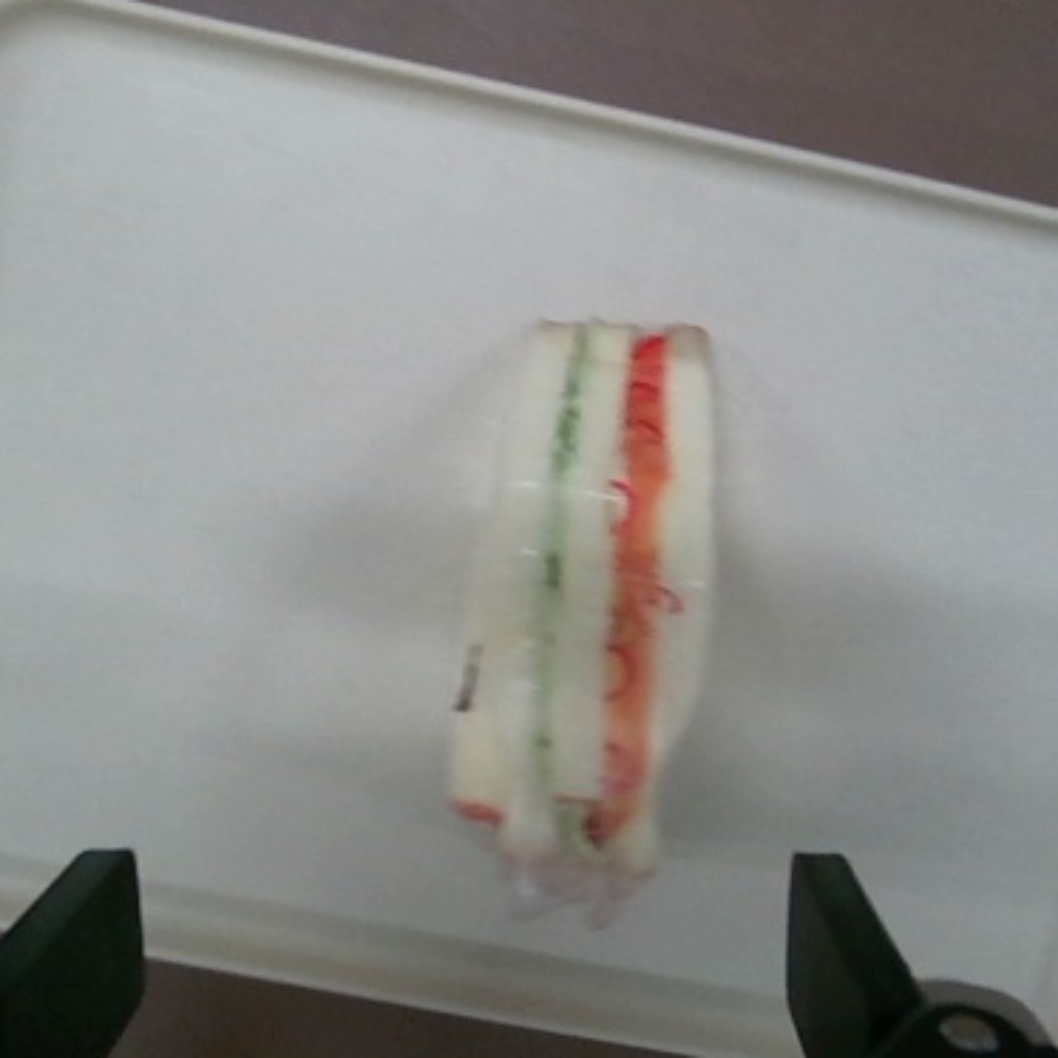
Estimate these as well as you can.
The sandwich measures 5.8 cm across.
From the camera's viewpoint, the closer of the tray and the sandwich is the sandwich.
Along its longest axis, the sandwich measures 14.7 cm.
